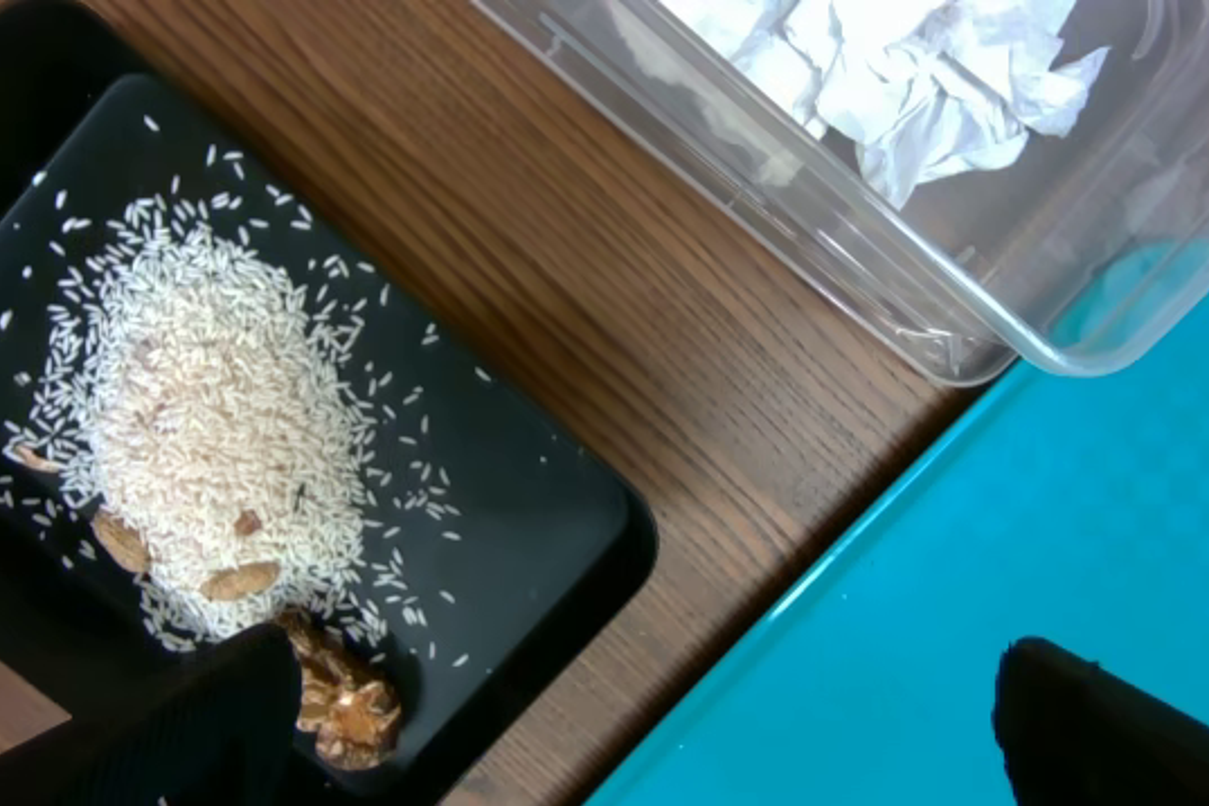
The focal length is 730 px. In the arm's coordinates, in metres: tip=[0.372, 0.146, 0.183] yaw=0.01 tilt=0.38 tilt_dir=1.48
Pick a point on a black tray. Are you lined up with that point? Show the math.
Black tray: at (46, 97)
Going straight down, the gripper lands at: (629, 456)
Gap right in the image: about -0.203 m
Gap up in the image: about 0.126 m
Image right, in the arm's axes = (cos(yaw), sin(yaw)) = (cos(0.01), sin(0.01)) = (1.000, 0.010)
Image up, in the arm's axes = (-sin(yaw), cos(yaw)) = (-0.010, 1.000)
Move = gap right * image right + gap up * image up = -0.203 * (1.000, 0.010) + 0.126 * (-0.010, 1.000) = (-0.204, 0.124) m
Goal = tip + move = (0.372, 0.146) + (-0.204, 0.124) = (0.168, 0.270) m
Distance to move = sqrt((-0.204)^2 + 0.124^2) = 0.239 m
Lined up (within 0.02 m)? 0.239 >= 0.02, so no
